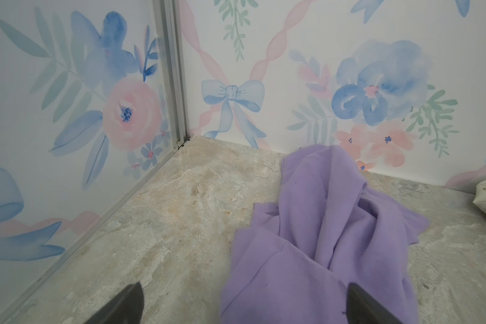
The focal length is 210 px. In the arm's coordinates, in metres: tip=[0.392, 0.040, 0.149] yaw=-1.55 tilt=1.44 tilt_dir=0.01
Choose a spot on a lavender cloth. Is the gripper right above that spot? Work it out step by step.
Lavender cloth: pixel (335, 235)
Where the gripper would land: below the picture
Offset right in the picture ≈ 0.102 m
Offset up in the picture ≈ 0.094 m
Picture right, in the arm's axes = (cos(yaw), sin(yaw)) = (cos(-1.55), sin(-1.55)) = (0.021, -1.000)
Picture up, in the arm's axes = (-sin(yaw), cos(yaw)) = (1.000, 0.021)
Move = offset right × picture right + offset up × picture up = 0.102 × (0.021, -1.000) + 0.094 × (1.000, 0.021) = (0.096, -0.100) m
Goal = tip + move = (0.392, 0.040) + (0.096, -0.100) = (0.488, -0.060) m
Length of the move = √(0.096² + (-0.100)²) = 0.139 m
Lined up (within 0.02 m)? 0.139 ≥ 0.02, so no
